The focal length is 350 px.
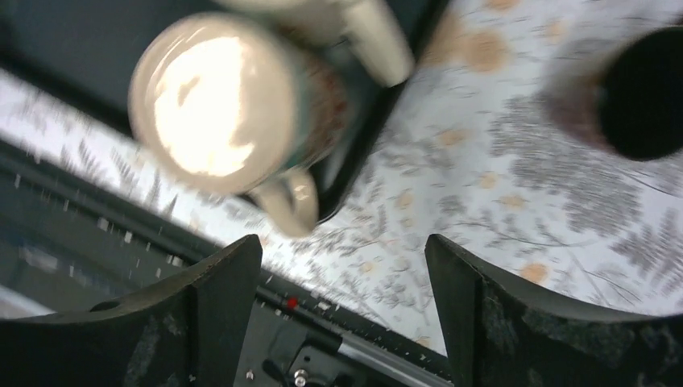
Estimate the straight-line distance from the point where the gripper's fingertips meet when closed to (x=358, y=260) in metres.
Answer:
0.165

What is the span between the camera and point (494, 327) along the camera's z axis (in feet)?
0.268

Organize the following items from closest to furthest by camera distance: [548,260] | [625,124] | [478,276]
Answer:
[478,276] → [625,124] → [548,260]

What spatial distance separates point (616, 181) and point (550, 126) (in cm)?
7.0

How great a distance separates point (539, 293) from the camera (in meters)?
0.081

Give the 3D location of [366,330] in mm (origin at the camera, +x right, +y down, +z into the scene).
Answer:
(20, 124, 326)

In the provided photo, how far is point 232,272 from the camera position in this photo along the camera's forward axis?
0.367ft

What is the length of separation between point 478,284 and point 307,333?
0.272 m

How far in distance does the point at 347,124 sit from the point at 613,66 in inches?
6.69

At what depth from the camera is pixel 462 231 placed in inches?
11.57

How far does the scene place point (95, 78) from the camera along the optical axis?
290 millimetres

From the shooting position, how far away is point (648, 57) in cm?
17.4

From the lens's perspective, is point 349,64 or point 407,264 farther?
point 407,264

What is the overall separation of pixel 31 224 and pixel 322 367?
0.313m

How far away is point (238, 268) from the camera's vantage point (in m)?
0.117

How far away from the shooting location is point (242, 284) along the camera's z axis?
122mm

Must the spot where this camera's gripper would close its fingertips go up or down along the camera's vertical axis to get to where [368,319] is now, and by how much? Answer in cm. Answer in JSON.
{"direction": "down", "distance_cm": 9.5}

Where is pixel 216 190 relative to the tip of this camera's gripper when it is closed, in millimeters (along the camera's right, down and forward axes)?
(-57, -21, 8)

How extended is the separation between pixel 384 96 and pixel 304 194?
0.098 meters

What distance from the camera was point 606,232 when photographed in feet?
0.926

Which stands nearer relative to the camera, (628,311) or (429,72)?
(429,72)

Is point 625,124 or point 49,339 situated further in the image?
point 625,124

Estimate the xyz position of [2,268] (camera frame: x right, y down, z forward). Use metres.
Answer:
(-0.340, 0.071, 0.343)

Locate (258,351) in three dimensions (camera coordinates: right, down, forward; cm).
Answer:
(-8.5, 15.0, 33.9)

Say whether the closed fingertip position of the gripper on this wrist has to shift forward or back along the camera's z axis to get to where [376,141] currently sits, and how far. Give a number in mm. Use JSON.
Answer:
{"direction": "forward", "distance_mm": 117}

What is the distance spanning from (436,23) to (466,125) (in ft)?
0.260

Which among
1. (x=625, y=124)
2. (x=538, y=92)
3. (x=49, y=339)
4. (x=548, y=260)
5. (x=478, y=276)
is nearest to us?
(x=49, y=339)
